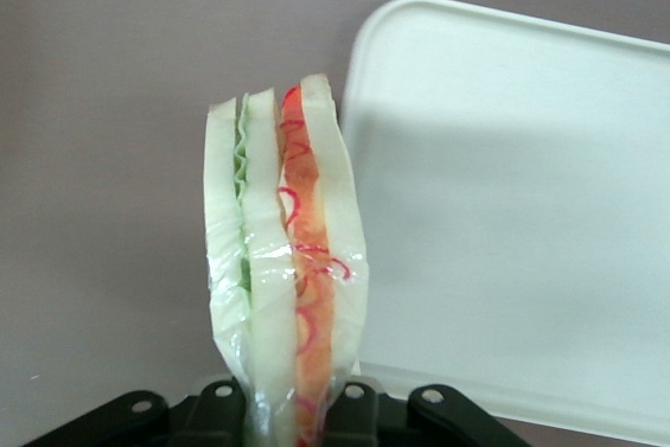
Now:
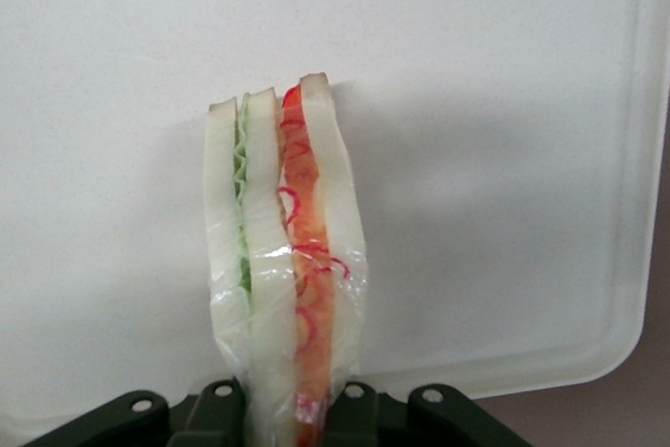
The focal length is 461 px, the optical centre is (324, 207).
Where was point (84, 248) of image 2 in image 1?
[454, 252]
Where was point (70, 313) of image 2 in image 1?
[415, 292]
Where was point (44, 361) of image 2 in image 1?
[376, 318]
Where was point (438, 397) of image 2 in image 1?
on the gripper
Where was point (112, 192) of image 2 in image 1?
[497, 221]
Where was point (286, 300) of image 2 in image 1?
moved
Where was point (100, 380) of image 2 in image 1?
[406, 343]
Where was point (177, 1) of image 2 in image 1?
[621, 113]
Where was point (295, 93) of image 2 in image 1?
moved
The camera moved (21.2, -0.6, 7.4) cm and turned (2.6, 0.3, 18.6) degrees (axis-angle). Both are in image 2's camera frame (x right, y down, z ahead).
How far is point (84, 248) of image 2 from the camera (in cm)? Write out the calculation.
Match in image 1: (454, 252)
Lens distortion: small
Corrected for the turn = (454, 252) rotated by (-2.6, -0.3, -18.6) degrees = (463, 229)
Disparity in x = 463 − 84 = 379 px
Pixels from centre = 463 − 324 = 139 px
Depth = (focal length × move right − pixels from centre × move ahead) ÷ disparity = (461 × 21.2 − 139 × 7.4) ÷ 379 = (9773.2 − 1028.6) ÷ 379 = 8744.6 ÷ 379 = 23.1 cm
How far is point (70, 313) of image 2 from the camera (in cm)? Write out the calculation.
Match in image 1: (415, 292)
Lens distortion: small
Corrected for the turn = (415, 292) rotated by (-2.6, -0.3, -18.6) degrees = (439, 280)
Disparity in x = 439 − 70 = 369 px
Pixels from centre = 439 − 324 = 115 px
Depth = (focal length × move right − pixels from centre × move ahead) ÷ disparity = (461 × 21.2 − 115 × 7.4) ÷ 369 = (9773.2 − 851) ÷ 369 = 8922.2 ÷ 369 = 24.2 cm
